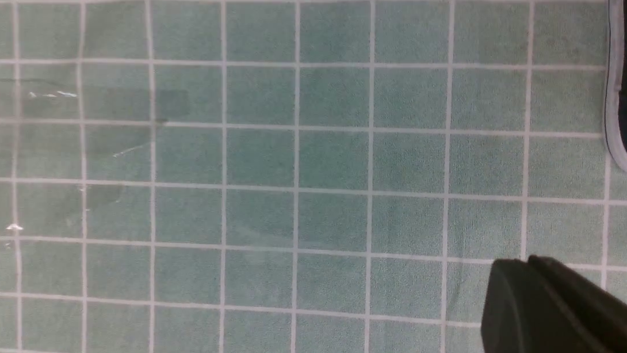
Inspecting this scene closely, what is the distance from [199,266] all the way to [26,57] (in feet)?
0.614

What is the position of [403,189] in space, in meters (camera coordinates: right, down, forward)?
(0.057, 0.008, 0.330)

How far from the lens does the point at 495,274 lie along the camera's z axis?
11.0 cm

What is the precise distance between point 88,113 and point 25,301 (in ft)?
0.459

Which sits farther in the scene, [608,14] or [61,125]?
[61,125]

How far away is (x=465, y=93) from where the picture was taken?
321mm

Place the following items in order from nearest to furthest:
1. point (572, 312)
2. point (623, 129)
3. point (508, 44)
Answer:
point (572, 312)
point (623, 129)
point (508, 44)

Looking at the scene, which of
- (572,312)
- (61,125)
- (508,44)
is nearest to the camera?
(572,312)

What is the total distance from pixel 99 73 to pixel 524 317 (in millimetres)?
333

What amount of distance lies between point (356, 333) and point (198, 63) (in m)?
0.205

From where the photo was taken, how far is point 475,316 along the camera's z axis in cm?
32.7

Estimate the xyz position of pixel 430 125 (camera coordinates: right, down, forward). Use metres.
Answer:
(0.074, -0.032, 0.326)

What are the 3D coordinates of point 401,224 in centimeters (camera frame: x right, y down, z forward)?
(5.7, 3.1, 33.2)

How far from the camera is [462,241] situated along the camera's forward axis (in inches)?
12.84

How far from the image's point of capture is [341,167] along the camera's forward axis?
335 mm

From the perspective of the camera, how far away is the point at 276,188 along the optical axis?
0.342m

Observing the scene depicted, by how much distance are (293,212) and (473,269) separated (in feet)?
0.394

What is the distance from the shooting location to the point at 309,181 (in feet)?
1.112

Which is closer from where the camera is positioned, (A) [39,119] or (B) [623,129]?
(B) [623,129]

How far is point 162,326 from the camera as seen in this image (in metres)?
0.357

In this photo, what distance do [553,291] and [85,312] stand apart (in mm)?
342

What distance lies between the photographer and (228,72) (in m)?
0.343

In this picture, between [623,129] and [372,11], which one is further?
[372,11]
